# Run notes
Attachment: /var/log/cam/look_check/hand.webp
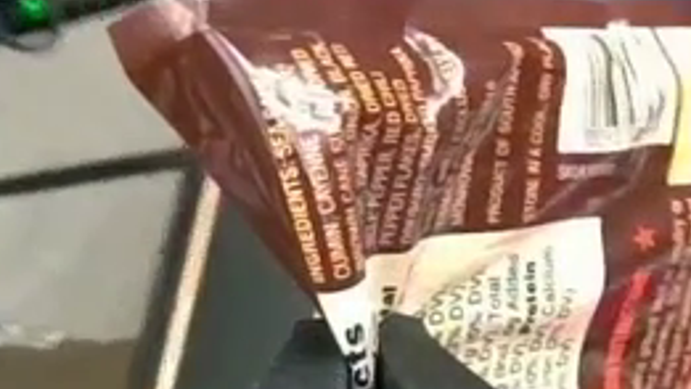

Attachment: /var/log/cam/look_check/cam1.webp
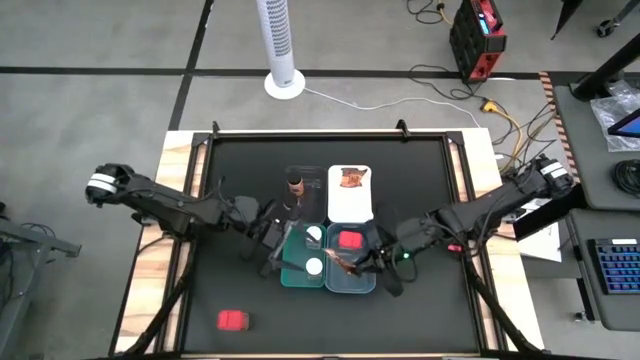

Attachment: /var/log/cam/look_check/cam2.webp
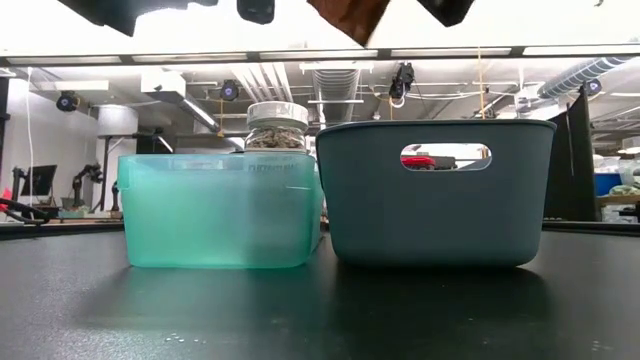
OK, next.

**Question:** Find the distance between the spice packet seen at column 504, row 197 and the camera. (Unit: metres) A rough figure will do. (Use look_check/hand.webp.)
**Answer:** 0.12

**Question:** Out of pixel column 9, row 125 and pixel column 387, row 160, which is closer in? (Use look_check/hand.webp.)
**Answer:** pixel column 387, row 160

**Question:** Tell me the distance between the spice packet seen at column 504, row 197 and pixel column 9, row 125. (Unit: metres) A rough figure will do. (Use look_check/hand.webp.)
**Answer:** 2.22

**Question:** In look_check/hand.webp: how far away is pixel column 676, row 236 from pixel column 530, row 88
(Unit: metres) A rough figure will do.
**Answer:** 0.04

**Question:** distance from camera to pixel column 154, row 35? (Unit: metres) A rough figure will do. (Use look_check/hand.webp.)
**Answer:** 0.09

